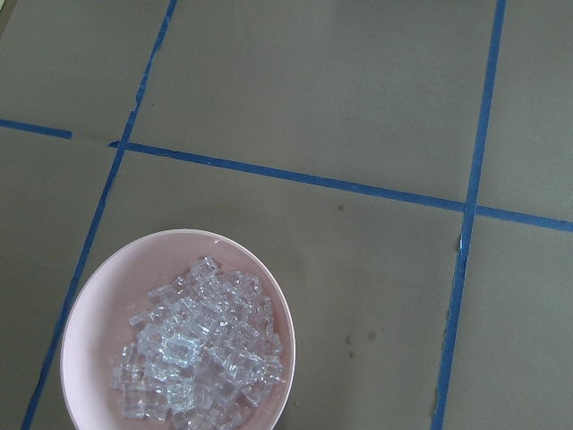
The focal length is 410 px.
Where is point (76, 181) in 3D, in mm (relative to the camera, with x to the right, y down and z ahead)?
(-256, -39, 502)

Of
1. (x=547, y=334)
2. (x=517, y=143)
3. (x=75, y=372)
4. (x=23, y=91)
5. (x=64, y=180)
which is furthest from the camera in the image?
(x=23, y=91)

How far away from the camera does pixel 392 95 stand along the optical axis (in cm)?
47.3

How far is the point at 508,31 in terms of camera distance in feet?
1.55

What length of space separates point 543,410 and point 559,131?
28.1cm

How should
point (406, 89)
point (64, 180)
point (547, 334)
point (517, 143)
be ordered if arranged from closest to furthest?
1. point (547, 334)
2. point (517, 143)
3. point (406, 89)
4. point (64, 180)

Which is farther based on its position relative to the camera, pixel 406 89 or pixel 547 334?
pixel 406 89

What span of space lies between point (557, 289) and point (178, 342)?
36.7 cm

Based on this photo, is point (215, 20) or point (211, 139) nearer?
point (211, 139)

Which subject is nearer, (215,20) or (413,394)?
(413,394)

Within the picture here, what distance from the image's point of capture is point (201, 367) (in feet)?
1.27

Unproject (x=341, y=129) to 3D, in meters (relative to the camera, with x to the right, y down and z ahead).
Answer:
(0.061, -0.096, 0.472)

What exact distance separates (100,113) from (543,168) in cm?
51.7

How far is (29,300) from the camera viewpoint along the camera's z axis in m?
0.47

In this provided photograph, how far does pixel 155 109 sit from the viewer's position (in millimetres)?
511

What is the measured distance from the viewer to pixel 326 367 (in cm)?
41.3

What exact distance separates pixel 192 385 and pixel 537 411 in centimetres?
32.0

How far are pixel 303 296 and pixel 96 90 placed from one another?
1.216 ft

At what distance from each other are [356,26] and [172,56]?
233 mm

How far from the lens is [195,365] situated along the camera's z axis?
15.23 inches

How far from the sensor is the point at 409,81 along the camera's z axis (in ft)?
1.56

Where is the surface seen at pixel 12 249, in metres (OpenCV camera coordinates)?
(-0.327, 0.043, 0.492)

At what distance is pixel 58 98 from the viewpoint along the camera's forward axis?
535mm
